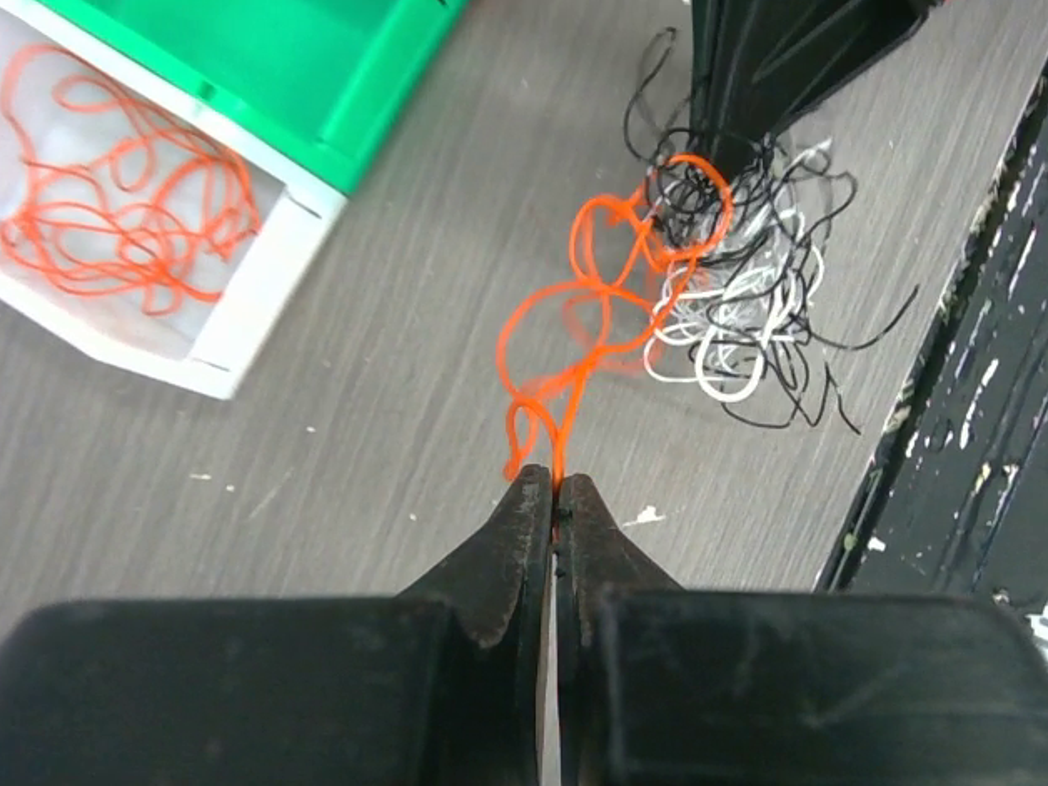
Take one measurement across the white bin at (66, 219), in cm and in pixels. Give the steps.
True size: about 11.9 cm
Edge pixels: (13, 307), (154, 76)
Apparent size = sqrt((154 - 13)^2 + (307 - 76)^2) = 271 px
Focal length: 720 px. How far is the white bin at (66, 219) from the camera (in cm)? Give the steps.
Depth = focal length * true size / apparent size = 720 * 11.9 / 271 = 31.6 cm
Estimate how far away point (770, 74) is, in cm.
23.5
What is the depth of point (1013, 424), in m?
0.386
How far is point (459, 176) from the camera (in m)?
0.387
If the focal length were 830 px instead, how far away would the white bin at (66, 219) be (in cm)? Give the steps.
Depth = focal length * true size / apparent size = 830 * 11.9 / 271 = 36.4 cm
